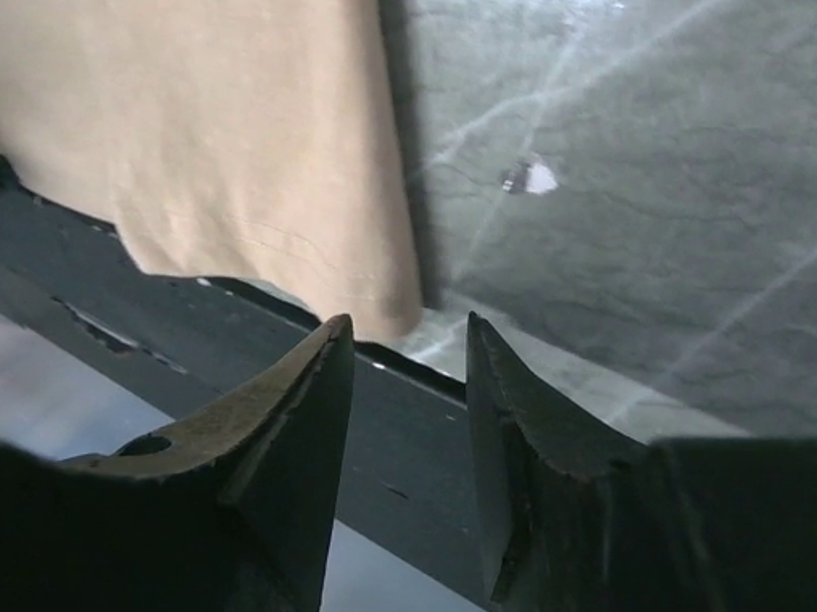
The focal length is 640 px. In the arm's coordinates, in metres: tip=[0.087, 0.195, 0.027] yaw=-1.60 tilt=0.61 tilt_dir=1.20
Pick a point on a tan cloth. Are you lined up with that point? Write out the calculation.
Tan cloth: at (157, 34)
Spot straight below the gripper: (449, 288)
Gap right in the picture: about -0.088 m
Gap up in the picture: about 0.050 m
Picture right, in the arm's axes = (cos(yaw), sin(yaw)) = (cos(-1.60), sin(-1.60)) = (-0.029, -1.000)
Picture up, in the arm's axes = (-sin(yaw), cos(yaw)) = (1.000, -0.029)
Move = gap right * picture right + gap up * picture up = -0.088 * (-0.029, -1.000) + 0.050 * (1.000, -0.029) = (0.053, 0.087) m
Goal = tip + move = (0.087, 0.195) + (0.053, 0.087) = (0.140, 0.282) m
Distance to move = sqrt(0.053^2 + 0.087^2) = 0.102 m
Lined up (within 0.02 m)? 0.102 >= 0.02, so no
